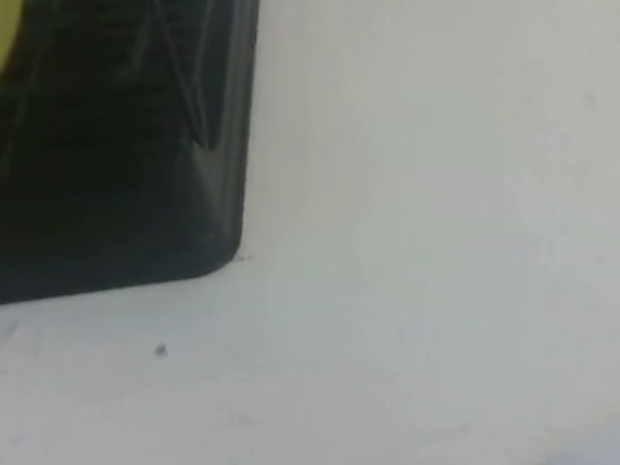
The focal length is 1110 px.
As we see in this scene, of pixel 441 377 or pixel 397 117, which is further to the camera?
pixel 397 117

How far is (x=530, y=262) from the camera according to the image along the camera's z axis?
0.354 m

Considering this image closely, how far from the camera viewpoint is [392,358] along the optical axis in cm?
33.1

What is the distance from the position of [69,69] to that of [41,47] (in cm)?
2.5

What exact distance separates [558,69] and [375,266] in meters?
0.129

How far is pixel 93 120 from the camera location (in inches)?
15.67

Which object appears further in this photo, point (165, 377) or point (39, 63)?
point (39, 63)

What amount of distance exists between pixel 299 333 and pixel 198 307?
40mm

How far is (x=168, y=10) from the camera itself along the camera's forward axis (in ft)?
1.458

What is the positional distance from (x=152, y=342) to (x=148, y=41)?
0.391ft

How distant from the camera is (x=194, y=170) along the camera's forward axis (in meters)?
0.369

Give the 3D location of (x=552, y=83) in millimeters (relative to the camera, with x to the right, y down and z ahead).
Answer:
(93, -57, 434)

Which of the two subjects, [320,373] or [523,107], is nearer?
[320,373]

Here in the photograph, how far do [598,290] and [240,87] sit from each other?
182 mm

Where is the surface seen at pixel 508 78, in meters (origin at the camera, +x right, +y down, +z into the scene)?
(0.078, -0.060, 0.444)

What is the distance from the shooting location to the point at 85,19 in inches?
18.31

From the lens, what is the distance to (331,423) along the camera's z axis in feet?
1.033

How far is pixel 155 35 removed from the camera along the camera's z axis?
40.2 cm

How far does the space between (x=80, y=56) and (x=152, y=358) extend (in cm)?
14.7

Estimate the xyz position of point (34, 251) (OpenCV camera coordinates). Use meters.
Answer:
(-0.094, 0.007, 0.378)

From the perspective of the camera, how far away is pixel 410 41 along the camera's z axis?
0.482 meters
